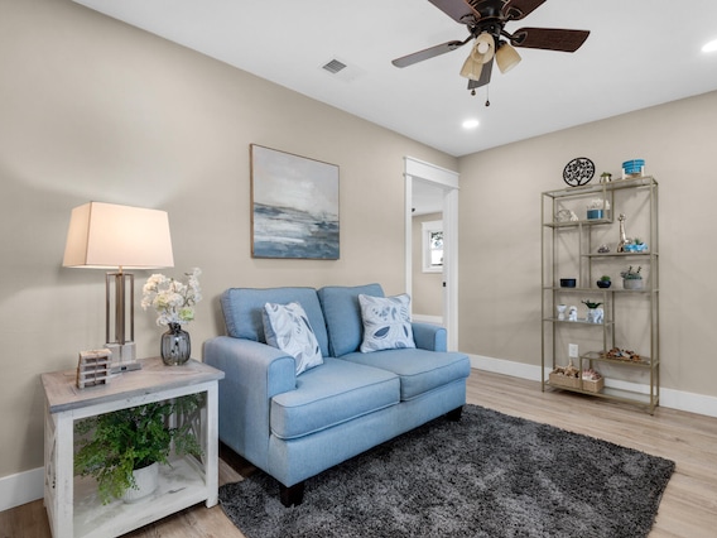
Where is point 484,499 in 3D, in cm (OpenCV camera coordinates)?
(62, 113, 185)

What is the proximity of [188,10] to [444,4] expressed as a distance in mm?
1421

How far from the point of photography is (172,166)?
2402mm

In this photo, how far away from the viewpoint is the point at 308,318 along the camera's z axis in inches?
107

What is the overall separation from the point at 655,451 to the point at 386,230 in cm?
265

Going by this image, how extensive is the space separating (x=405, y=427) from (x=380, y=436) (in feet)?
0.75

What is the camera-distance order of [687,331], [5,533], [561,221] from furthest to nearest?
[561,221]
[687,331]
[5,533]

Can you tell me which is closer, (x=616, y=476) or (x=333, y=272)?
(x=616, y=476)

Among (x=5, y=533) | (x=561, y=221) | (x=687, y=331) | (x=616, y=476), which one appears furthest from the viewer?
(x=561, y=221)

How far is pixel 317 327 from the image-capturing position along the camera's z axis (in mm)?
2757

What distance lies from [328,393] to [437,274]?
6.29 metres

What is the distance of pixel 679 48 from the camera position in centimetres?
240

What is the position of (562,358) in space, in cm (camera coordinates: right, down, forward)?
(205, 90, 379)

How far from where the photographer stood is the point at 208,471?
184cm

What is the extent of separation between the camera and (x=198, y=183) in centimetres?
251

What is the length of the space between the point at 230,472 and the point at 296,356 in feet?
2.39

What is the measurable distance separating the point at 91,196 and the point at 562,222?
368 cm

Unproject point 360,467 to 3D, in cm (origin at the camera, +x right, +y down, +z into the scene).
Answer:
(1, 113, 217)

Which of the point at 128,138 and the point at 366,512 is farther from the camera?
the point at 128,138

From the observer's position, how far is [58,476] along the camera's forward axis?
148cm

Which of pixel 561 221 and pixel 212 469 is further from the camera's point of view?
pixel 561 221

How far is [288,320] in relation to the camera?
7.65 ft

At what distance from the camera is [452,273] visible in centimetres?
465
